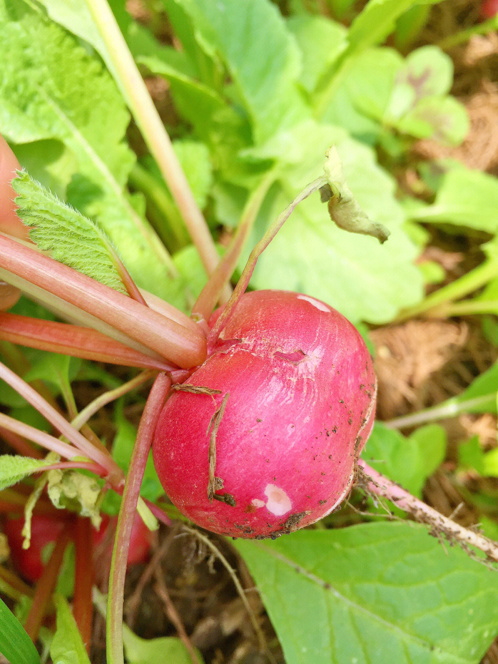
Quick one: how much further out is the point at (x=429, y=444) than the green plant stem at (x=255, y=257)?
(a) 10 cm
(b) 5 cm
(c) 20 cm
(b) 5 cm
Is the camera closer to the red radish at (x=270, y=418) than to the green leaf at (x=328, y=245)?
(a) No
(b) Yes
(b) Yes
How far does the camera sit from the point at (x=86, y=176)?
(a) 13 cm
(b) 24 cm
(a) 13 cm
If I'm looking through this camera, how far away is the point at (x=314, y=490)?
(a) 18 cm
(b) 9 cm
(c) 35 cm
(b) 9 cm
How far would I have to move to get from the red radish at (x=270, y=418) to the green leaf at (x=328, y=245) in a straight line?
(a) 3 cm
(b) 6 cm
(b) 6 cm
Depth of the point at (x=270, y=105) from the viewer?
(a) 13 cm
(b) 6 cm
(a) 13 cm
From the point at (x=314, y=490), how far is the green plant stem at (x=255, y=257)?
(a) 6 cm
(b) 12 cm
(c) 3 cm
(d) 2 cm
(c) 3 cm
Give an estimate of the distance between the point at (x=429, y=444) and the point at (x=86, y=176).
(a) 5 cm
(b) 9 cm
(b) 9 cm
